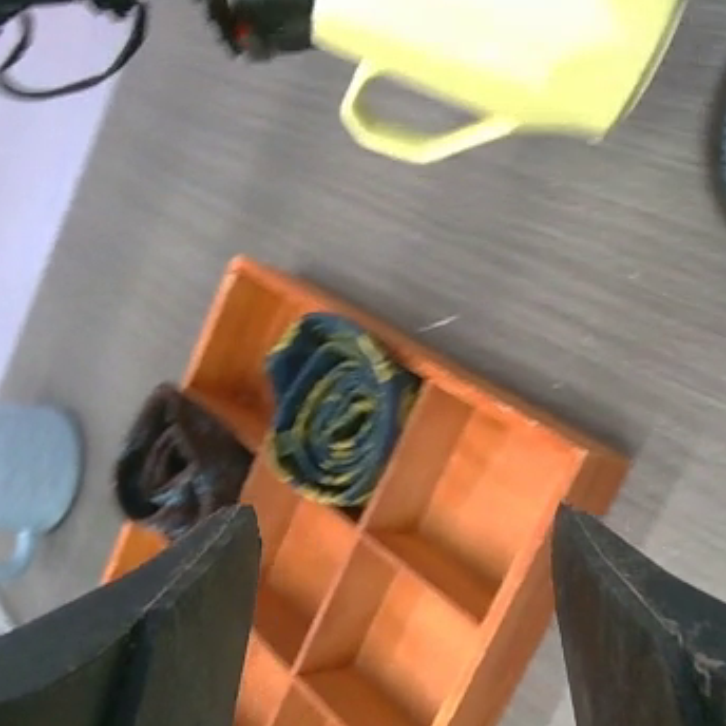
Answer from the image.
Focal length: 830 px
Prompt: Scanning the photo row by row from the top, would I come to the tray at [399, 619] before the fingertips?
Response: No.

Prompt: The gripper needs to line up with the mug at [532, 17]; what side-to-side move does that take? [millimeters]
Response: Approximately 39 mm to the right.

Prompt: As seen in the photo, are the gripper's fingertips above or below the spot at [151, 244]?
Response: In the photo, the gripper's fingertips are below the spot at [151, 244].

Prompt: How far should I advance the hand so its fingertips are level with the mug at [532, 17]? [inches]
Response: 7.2 in ahead.

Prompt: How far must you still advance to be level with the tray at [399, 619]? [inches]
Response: Roughly 4.6 in.

